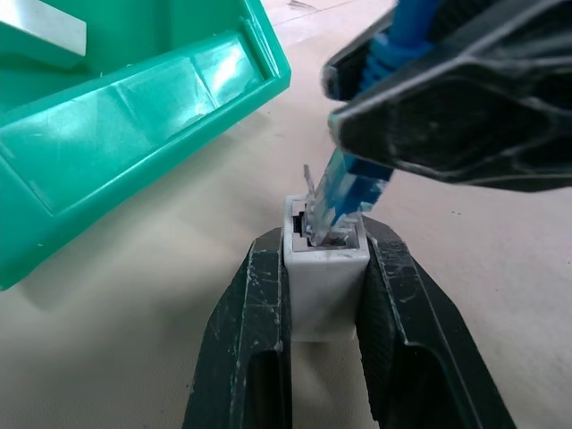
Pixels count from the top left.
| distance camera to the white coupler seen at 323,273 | 7.2cm |
